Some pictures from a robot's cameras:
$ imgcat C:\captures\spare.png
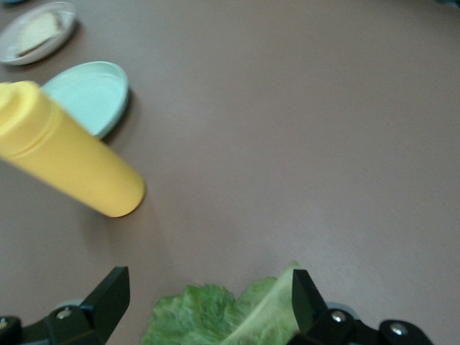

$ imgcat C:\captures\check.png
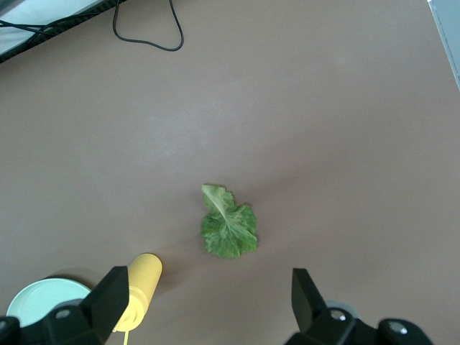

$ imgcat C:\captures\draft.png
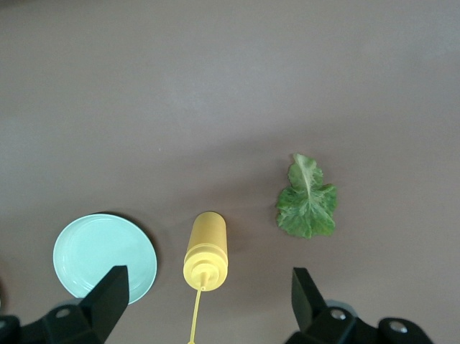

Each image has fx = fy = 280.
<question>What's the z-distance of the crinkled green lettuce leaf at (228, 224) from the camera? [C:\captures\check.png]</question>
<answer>56.4 cm</answer>
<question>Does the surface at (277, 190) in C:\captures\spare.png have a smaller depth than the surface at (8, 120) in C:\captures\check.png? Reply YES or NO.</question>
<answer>YES</answer>
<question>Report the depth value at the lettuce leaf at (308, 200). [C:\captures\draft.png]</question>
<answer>51.7 cm</answer>
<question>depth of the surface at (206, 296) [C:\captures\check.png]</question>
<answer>59.9 cm</answer>
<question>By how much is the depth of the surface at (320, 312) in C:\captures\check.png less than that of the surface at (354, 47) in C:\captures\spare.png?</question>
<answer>26.0 cm</answer>
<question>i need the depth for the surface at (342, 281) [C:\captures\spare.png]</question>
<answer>24.5 cm</answer>
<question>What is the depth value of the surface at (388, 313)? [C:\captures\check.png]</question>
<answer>62.2 cm</answer>
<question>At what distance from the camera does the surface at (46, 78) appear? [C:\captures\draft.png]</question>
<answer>48.7 cm</answer>
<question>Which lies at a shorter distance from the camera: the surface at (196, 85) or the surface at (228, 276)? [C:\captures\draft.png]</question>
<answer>The surface at (196, 85)</answer>
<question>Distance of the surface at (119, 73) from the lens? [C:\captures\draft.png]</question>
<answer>48.7 cm</answer>
